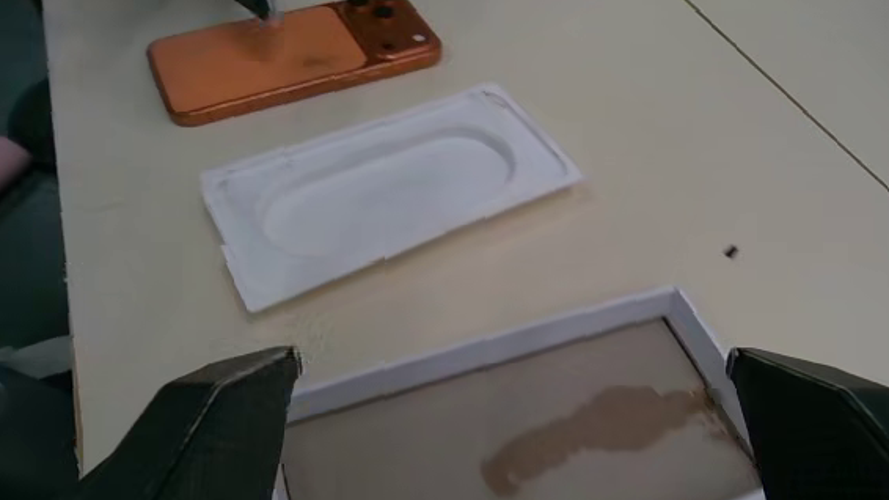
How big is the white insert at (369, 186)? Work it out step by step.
Actual size ≈ 17.8 cm
Endpoints: (223, 245), (532, 121)
Apparent size = √((532 − 223)² + (245 − 121)²) = 333 px
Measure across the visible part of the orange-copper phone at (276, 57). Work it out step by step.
Actual size ≈ 15.7 cm
Endpoints: (157, 87), (422, 21)
Apparent size = √((422 − 157)² + (87 − 21)²) = 273 px
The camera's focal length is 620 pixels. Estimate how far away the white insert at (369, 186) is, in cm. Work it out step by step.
Distance from the camera = focal length × actual size / apparent size = 620 × 17.8 / 333 = 33.1 cm
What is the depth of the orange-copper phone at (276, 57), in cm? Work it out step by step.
Distance from the camera = focal length × actual size / apparent size = 620 × 15.7 / 273 = 35.7 cm
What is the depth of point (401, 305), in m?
0.274
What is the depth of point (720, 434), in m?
0.237
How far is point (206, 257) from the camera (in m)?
0.290
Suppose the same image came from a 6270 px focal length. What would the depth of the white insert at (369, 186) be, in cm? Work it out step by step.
Distance from the camera = focal length × actual size / apparent size = 6270 × 17.8 / 333 = 335.2 cm
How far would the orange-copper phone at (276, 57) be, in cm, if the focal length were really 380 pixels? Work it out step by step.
Distance from the camera = focal length × actual size / apparent size = 380 × 15.7 / 273 = 21.9 cm
